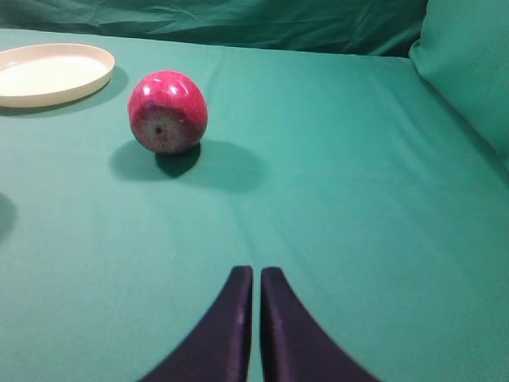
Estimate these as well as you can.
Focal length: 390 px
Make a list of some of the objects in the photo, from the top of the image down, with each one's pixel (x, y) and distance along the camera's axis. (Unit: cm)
beige plate: [38, 75], 55.1 cm
red apple: [168, 112], 36.3 cm

